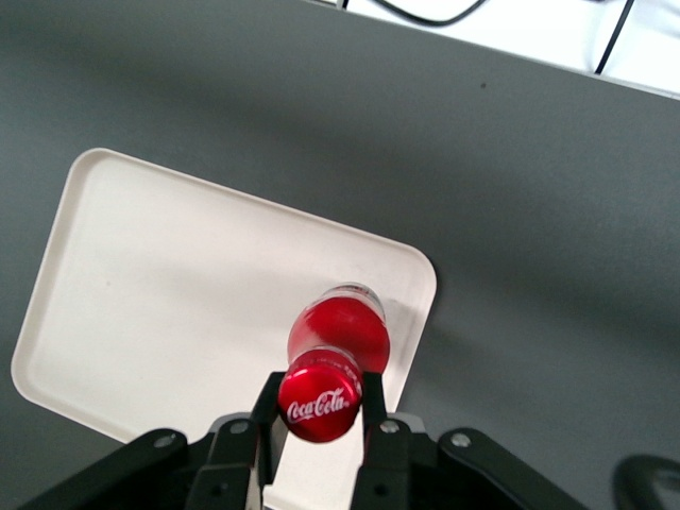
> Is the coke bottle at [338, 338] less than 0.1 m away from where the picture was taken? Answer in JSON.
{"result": false}
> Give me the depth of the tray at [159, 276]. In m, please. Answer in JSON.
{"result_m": 0.404}
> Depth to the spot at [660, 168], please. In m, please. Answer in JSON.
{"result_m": 0.337}
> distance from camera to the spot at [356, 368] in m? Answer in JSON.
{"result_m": 0.137}
